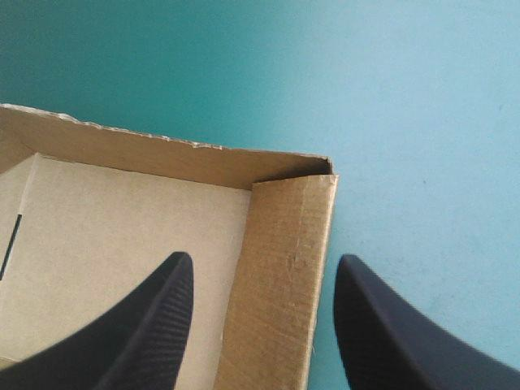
would 10 cm of forward travel leave the gripper short of the box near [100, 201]
True or false?
true
left or right to line up w/ the box? Answer in a sentence.
In this image, the box sits on the gripper's left.
